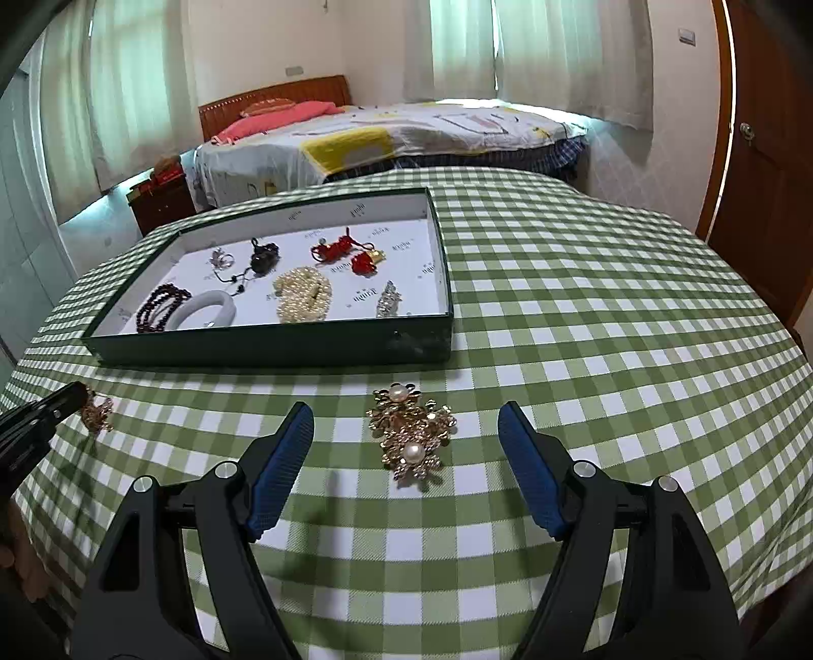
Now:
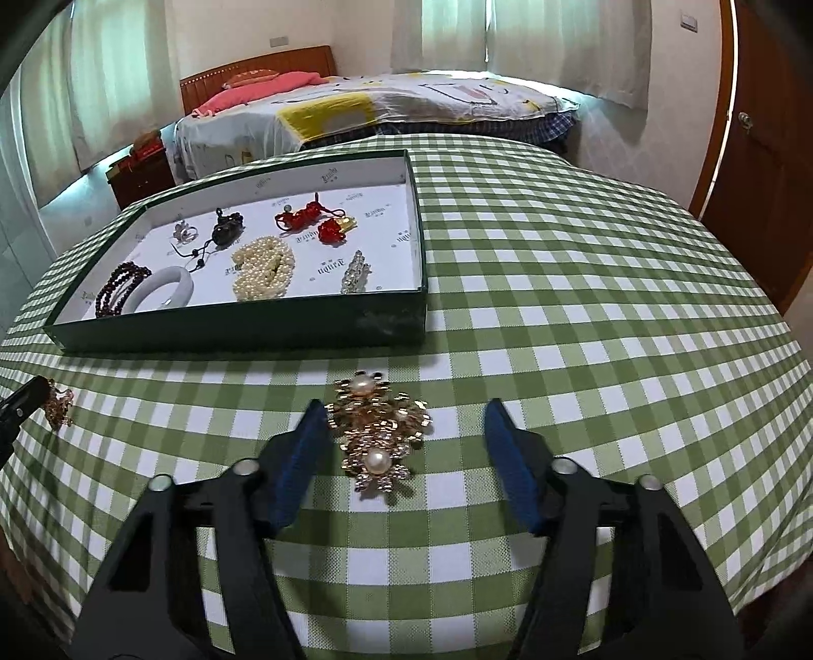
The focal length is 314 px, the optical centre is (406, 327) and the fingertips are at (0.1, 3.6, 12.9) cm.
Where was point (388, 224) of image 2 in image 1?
[414, 256]
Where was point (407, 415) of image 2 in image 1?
[436, 417]
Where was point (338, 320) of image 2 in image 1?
[376, 340]
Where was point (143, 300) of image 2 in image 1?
[185, 320]
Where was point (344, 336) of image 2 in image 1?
[380, 354]
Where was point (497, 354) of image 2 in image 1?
[512, 368]
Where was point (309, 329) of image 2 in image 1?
[350, 348]
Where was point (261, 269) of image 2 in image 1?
[302, 296]
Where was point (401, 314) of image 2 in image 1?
[429, 336]
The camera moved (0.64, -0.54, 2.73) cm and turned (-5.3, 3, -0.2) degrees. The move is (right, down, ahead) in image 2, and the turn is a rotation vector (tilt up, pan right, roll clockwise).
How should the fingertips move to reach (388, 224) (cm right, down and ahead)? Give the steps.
Match in image 1: (414, 256)
Lens distortion: small
Without the rotation = (414, 256) rotated by (5.3, -3, 0.2) degrees = (398, 225)
Disparity in x = 398 - 388 = 10 px
Pixels from centre = 398 - 406 = -8 px
Depth = (focal length * move right - pixels from centre * move ahead) / disparity = (314 * 0.64 - (-8) * 2.73) / 10 = (200.96 - (-21.84)) / 10 = 222.8 / 10 = 22.3 cm
Right of the camera ~ -1.3 cm
Down from the camera ~ -7.6 cm
From the fingertips = (right, down, depth) - fingertips = (-1.3, -7.6, 22.3) - (0.1, 3.6, 12.9) = (-1.4, -11.2, 9.4) cm
Would the fingertips close on that exact spot? no
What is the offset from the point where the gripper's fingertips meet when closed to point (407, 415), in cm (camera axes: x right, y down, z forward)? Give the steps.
Match in image 1: (436, 417)
Lens distortion: small
Without the rotation = (436, 417) rotated by (5.3, -3, 0.2) degrees = (419, 386)
Disparity in y = 386 - 415 = -29 px
Pixels from centre = 386 - 327 = 59 px
Depth = (focal length * move down - pixels from centre * move ahead) / disparity = (314 * (-0.54) - 59 * 2.73) / (-29) = (-169.56 - 161.07) / (-29) = -330.63 / (-29) = 11.4 cm
Right of the camera = (x - centre x) * depth / focal length = (407 - 406) * 11.4 / 314 = 0.0 cm
Down from the camera = (y - centre y) * depth / focal length = (415 - 327) * 11.4 / 314 = 3.2 cm
From the fingertips = (right, down, depth) - fingertips = (0.0, 3.2, 11.4) - (0.1, 3.6, 12.9) = (-0.1, -0.4, -1.5) cm
Would the fingertips close on that exact spot? yes
